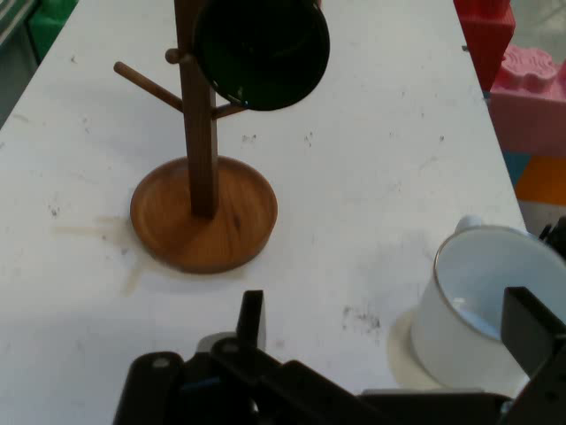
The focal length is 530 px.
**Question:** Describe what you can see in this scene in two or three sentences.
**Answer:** A wooden stand with a round base and pegs is on a scuffed white surface, with a dark green mug at its upper part. A white mug is at the lower right, next to part of my black gripper. Colorful objects in red, pink, orange and blue are visible beyond the right edge of the surface.

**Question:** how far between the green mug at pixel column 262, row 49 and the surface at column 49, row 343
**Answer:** approx 30.1 cm

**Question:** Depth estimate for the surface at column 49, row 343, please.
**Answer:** Approximately 45.4 cm.

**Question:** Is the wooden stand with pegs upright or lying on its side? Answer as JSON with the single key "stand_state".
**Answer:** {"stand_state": "upright"}

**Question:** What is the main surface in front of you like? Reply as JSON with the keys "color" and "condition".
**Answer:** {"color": "white", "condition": "scuffed and stained"}

